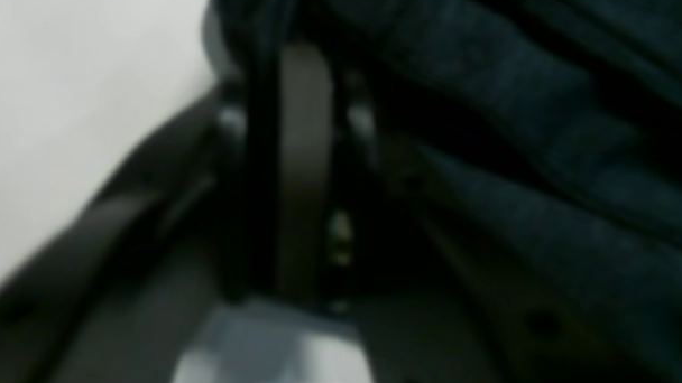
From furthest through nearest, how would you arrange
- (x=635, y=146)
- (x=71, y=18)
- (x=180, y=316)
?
(x=635, y=146) > (x=71, y=18) > (x=180, y=316)

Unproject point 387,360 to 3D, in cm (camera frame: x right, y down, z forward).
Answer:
(0.6, 2.4, 9.1)

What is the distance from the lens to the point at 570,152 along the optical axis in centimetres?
13.1

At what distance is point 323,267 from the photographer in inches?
4.08

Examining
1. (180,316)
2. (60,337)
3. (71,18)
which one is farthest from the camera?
(71,18)

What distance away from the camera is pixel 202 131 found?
9.3 cm

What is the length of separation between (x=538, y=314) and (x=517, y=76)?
0.072 m

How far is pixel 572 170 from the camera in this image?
0.429 feet

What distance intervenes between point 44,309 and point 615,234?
4.38 inches

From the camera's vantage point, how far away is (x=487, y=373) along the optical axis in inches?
2.53

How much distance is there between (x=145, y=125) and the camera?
112 mm

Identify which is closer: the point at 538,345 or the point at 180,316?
the point at 538,345

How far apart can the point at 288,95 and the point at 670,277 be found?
0.088 metres

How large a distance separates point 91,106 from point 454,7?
0.075 metres

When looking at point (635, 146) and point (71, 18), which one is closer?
point (71, 18)

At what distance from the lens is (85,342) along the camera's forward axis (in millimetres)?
60

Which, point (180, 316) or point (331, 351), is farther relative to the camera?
point (331, 351)

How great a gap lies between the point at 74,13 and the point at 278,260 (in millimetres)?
61

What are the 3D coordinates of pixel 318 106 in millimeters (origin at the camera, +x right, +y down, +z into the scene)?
(-4, -14, 100)

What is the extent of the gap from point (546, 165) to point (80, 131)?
9.2 centimetres

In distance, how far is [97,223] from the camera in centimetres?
7.3

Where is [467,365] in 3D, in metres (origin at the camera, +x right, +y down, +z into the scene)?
(0.013, 0.018, 0.068)

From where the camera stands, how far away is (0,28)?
0.107 meters
